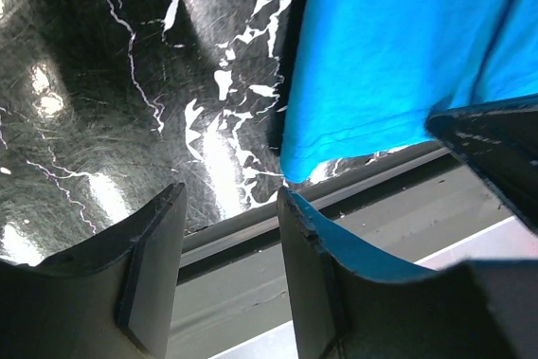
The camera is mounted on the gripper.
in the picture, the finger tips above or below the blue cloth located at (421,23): below
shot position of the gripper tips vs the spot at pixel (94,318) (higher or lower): higher
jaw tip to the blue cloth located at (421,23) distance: 114 mm
